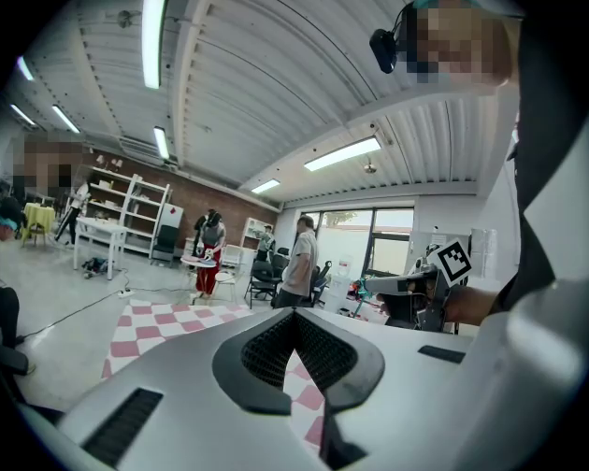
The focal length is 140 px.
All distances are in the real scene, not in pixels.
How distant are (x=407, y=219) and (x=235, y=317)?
340.4 cm

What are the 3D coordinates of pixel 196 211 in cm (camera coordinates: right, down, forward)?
(-301.7, -74.5, 382.4)

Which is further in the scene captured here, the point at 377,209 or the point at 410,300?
the point at 377,209

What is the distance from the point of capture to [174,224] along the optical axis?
306.6 cm

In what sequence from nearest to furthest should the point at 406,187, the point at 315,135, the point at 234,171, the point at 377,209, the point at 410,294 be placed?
the point at 410,294, the point at 315,135, the point at 406,187, the point at 377,209, the point at 234,171

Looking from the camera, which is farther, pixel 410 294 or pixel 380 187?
pixel 380 187

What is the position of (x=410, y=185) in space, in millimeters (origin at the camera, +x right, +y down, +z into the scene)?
(2279, -985, 2235)

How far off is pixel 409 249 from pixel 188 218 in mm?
5374

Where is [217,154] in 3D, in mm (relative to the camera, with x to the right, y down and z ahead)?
(-1829, -1936, 2850)

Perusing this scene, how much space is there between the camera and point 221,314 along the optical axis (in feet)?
1.921

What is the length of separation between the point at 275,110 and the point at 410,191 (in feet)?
8.963

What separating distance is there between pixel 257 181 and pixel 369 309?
4316mm

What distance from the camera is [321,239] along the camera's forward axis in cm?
410.2

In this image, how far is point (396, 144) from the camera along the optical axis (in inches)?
61.06

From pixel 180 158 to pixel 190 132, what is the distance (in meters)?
1.153

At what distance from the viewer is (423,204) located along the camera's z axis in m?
2.108

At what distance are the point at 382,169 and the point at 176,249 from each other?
5.507 meters

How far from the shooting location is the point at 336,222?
384.7 centimetres

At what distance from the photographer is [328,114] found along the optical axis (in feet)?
4.770

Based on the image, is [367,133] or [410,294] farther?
[367,133]

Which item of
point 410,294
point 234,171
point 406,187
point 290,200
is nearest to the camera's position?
point 410,294

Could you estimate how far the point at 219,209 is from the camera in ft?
13.944

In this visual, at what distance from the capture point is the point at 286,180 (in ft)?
11.870
